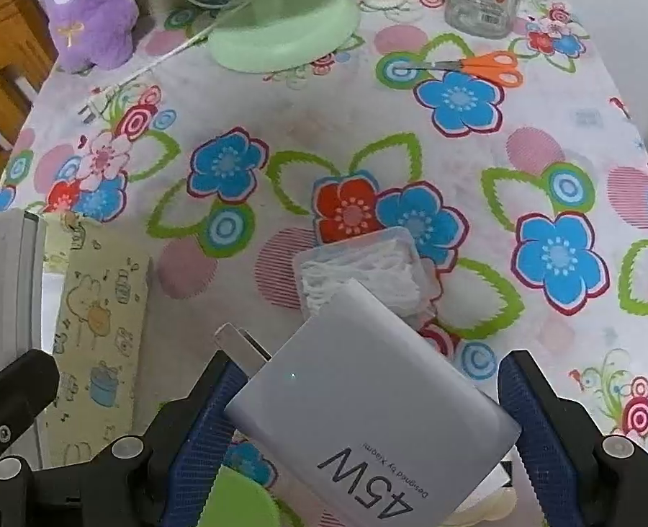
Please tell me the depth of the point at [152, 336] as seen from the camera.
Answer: 0.327m
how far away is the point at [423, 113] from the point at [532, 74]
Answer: 0.131m
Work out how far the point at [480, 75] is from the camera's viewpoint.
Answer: 0.386m
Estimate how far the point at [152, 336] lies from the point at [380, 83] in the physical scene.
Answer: 0.305m
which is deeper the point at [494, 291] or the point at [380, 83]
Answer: the point at [380, 83]
